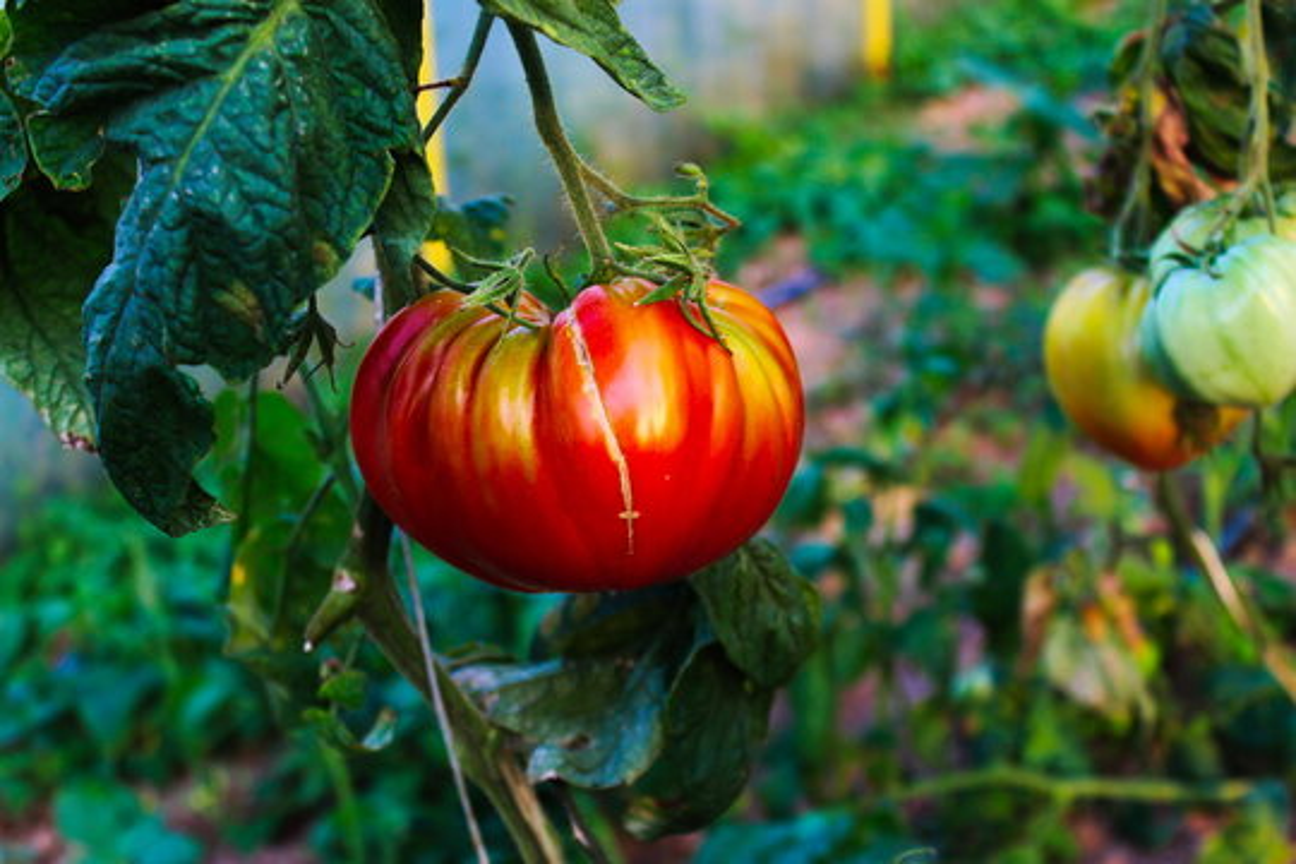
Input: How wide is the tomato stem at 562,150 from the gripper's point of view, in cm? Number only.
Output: 0.5
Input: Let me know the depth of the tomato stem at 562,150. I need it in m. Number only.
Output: 0.541
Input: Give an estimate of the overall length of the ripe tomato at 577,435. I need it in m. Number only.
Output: 0.105
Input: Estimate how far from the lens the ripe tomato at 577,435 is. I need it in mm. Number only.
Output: 533
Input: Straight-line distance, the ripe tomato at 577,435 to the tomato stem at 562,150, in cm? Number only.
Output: 6.7
